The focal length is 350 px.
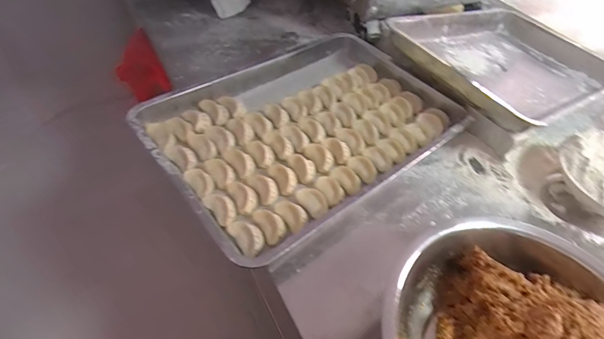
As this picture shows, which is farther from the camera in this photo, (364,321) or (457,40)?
(457,40)

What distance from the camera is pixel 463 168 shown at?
59.0 centimetres

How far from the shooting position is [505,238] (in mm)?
483

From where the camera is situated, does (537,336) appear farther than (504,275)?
No

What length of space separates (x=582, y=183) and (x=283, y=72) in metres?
0.525

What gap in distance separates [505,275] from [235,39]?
69.2 centimetres

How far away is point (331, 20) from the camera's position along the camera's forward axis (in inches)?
39.28

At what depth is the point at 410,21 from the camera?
709 millimetres

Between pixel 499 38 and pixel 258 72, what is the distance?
631 millimetres

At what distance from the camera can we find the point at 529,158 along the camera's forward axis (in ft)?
2.022

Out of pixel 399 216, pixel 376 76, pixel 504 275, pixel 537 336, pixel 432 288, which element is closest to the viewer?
pixel 537 336

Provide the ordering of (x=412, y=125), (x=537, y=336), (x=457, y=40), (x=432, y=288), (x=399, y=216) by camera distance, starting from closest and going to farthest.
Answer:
(x=537, y=336) → (x=432, y=288) → (x=399, y=216) → (x=412, y=125) → (x=457, y=40)

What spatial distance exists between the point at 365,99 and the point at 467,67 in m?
0.239

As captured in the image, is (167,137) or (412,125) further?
(412,125)

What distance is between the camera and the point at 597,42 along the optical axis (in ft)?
6.592

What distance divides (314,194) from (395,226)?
12.3cm

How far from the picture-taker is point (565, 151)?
1.808 ft

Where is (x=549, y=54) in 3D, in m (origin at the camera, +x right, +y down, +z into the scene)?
(0.607, -0.283, 0.867)

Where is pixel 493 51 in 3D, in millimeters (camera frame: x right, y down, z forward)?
(452, -280, 834)

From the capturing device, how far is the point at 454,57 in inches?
29.26

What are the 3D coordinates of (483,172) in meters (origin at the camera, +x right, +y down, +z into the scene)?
(0.301, 0.005, 0.586)

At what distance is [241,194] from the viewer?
50.0 cm

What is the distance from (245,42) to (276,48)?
7.5 centimetres
